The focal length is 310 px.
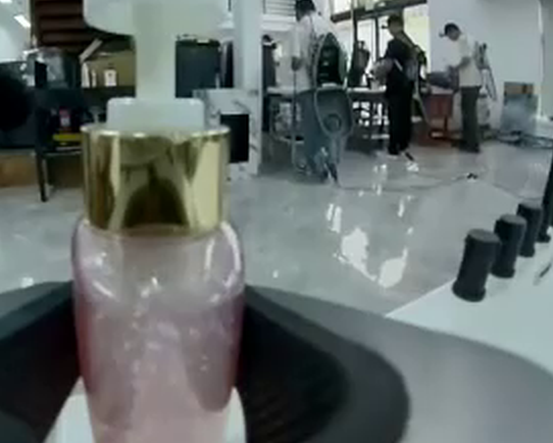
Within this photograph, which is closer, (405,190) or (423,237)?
(423,237)

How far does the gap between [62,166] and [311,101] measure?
7.910 ft

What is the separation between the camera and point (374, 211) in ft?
7.841

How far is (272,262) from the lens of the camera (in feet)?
5.477

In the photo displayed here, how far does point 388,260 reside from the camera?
1.790m

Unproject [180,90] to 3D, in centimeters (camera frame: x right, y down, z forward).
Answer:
(-91.7, -130.2, 280.9)

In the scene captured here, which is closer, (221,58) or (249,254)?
(249,254)

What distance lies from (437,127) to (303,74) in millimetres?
3235

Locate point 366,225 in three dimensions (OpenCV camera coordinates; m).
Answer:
(0.585, 0.036, 2.153)

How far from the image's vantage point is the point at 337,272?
5.396 feet

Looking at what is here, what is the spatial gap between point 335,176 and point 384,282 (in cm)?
158.8

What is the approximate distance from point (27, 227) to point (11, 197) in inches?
26.60

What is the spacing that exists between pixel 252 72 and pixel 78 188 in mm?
2003

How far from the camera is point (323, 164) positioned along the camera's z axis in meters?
3.053

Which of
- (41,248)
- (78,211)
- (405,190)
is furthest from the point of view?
(405,190)

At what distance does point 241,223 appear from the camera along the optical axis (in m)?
2.014

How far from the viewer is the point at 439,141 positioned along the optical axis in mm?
5053

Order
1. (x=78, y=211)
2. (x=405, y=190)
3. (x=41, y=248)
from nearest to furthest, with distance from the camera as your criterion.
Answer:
(x=41, y=248) < (x=78, y=211) < (x=405, y=190)

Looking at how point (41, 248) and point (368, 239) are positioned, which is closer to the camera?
point (41, 248)

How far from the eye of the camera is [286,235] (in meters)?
1.938

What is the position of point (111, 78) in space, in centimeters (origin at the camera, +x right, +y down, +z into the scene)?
(-134.7, -117.9, 212.8)

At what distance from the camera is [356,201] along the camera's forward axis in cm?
253.9

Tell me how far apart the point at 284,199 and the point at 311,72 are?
1182 mm
